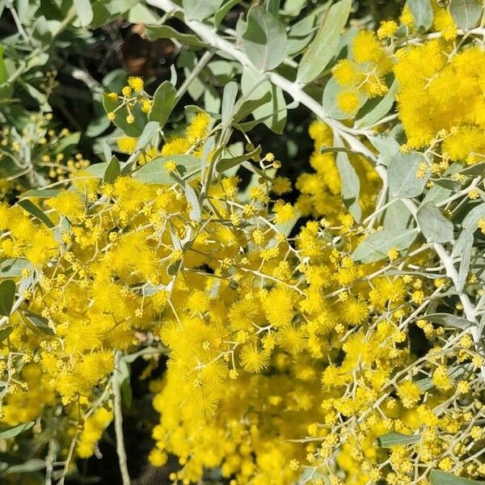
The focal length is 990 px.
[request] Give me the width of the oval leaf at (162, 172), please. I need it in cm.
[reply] 1.0
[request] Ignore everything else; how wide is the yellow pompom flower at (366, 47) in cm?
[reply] 1.1
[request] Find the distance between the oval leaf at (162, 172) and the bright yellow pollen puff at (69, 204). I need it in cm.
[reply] 3.3
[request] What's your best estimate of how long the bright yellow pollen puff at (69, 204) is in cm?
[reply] 1.3
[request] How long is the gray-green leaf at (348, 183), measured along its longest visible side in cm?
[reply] 3.3
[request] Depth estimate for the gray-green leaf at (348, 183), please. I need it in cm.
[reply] 38.0
